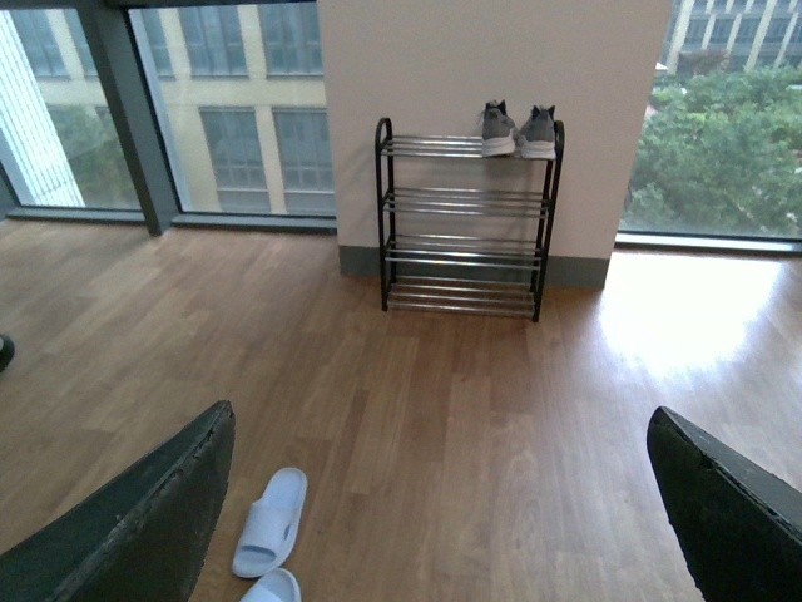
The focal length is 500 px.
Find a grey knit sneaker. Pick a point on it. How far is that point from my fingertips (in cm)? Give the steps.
Where the fingertips would meet: at (440, 419), depth: about 10.0 cm
Grey knit sneaker: at (496, 126), depth: about 130.2 cm
Ahead = object depth - fingertip depth = 130.2 - 10.0 = 120.2 cm
Right of the fingertips: about 24.2 cm
Down from the fingertips: about -49.6 cm
Total distance = sqrt(ahead^2 + right^2 + down^2) = sqrt(120.2^2 + 24.2^2 + (-49.6)^2) = 132.3 cm
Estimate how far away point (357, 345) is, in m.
1.38
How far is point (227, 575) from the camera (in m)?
0.84
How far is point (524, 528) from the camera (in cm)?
91.7
